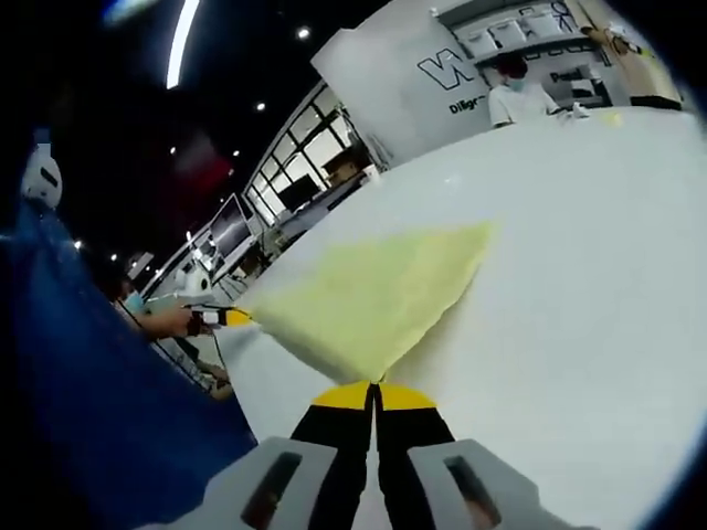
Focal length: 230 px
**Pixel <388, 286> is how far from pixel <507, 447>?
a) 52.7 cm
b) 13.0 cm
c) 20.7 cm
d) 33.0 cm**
c)

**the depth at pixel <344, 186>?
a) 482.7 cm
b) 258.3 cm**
b)

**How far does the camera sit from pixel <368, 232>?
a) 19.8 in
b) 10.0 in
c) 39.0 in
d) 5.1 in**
a)

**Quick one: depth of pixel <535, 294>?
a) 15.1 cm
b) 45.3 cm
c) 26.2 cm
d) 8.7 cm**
a)

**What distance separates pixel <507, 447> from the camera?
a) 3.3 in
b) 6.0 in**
a)

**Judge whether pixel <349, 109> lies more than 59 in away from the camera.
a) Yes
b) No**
a)

